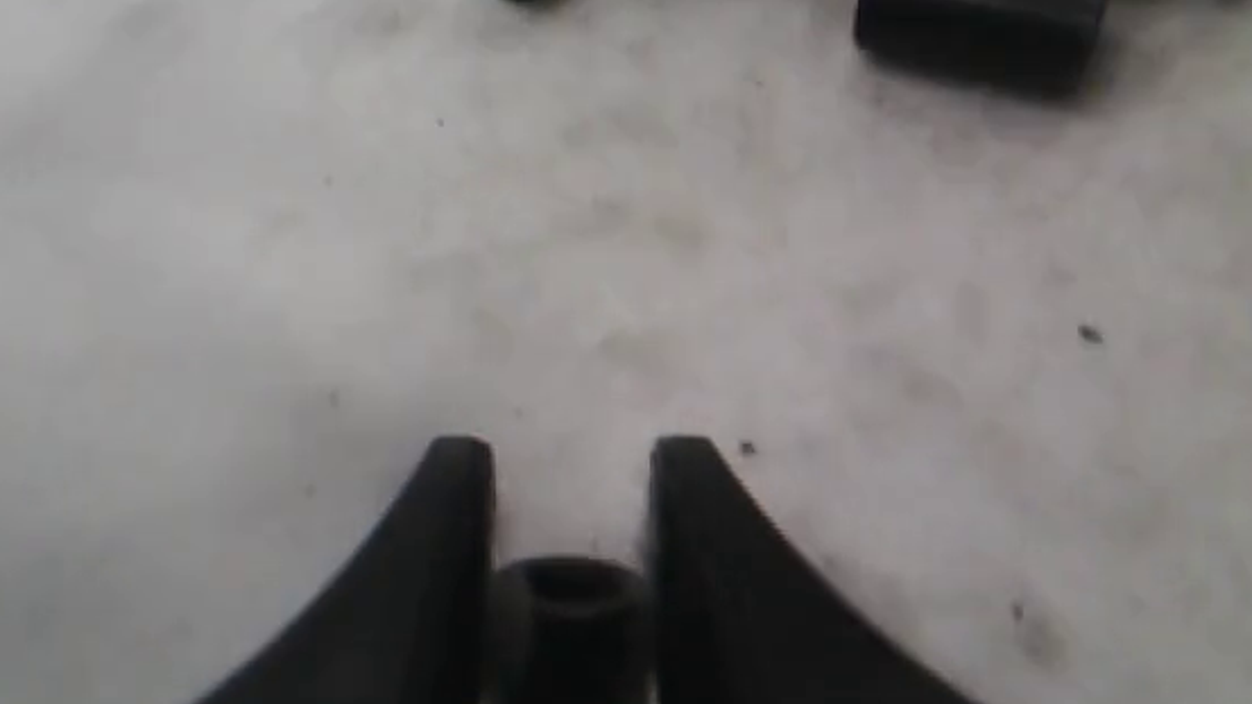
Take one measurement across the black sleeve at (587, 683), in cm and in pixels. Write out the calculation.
Physical size ≈ 1.5 cm
Edges: (488, 679), (649, 686)
Size in the image = sqrt((649 - 488)^2 + (686 - 679)^2) = 161 px
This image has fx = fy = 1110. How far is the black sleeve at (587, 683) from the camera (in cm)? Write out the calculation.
Depth = focal length * physical size / size in the image = 1110 * 1.5 / 161 = 10.3 cm
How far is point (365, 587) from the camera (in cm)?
8.5
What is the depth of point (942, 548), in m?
0.142
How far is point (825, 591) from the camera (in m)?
0.086
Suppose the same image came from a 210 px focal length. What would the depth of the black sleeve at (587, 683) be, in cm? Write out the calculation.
Depth = focal length * physical size / size in the image = 210 * 1.5 / 161 = 2.0 cm
